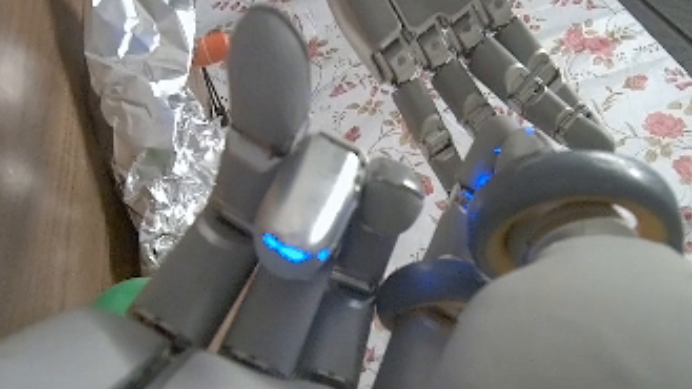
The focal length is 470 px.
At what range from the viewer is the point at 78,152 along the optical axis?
36.3 cm

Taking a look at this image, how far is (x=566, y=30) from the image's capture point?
962mm

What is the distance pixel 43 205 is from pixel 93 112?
0.413ft

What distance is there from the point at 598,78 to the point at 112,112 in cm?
81.7

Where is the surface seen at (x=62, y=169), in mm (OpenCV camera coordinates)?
(-191, -13, 332)

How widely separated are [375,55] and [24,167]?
215 mm

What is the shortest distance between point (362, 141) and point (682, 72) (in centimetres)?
58.1

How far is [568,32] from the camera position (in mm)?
958

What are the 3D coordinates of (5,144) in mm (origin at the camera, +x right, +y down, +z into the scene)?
(-192, -24, 282)

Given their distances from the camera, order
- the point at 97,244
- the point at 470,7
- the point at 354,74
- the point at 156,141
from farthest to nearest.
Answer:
the point at 354,74
the point at 156,141
the point at 97,244
the point at 470,7

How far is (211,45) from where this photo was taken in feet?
1.893

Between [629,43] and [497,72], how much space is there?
2.665 ft

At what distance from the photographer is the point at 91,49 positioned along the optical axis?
39.2 cm

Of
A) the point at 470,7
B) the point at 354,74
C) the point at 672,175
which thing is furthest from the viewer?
the point at 354,74

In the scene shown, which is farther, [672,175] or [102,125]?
[672,175]

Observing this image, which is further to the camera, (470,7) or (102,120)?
(102,120)

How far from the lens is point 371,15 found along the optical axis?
26.6 cm

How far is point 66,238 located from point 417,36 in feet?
0.804

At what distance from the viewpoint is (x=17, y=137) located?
29.5 cm

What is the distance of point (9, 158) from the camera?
280mm

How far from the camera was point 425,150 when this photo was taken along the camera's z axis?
11.06 inches

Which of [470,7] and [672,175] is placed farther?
[672,175]

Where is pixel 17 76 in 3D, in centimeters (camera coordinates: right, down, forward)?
(-20.6, -6.6, 31.9)
